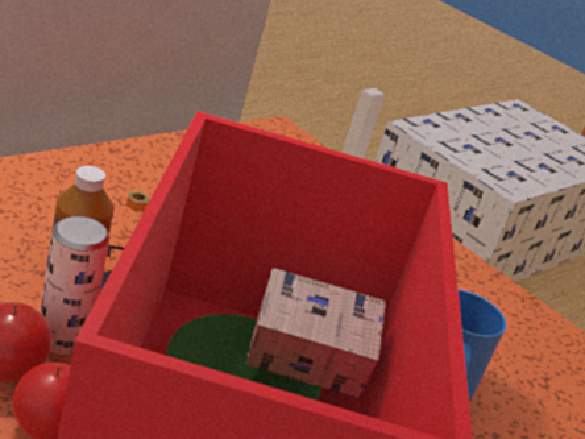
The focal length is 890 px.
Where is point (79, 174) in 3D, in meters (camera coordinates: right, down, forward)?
(-0.221, -0.046, 0.905)

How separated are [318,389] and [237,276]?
160 millimetres

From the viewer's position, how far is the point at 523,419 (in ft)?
3.18

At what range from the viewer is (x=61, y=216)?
2.996ft

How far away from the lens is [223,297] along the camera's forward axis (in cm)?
98.1

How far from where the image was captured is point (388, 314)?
3.132 feet

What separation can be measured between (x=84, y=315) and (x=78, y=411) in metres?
0.26

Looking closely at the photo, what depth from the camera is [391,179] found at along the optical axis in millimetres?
888

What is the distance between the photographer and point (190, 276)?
0.97m

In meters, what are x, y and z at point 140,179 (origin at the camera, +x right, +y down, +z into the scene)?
(-0.204, -0.053, 1.176)

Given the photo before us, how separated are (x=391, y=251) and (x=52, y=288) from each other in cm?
34.7

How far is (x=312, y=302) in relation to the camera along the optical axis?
34.23 inches

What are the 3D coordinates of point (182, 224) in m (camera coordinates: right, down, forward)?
(-0.117, 0.006, 0.941)

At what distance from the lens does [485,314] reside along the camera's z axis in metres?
0.98

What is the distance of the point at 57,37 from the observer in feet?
3.99
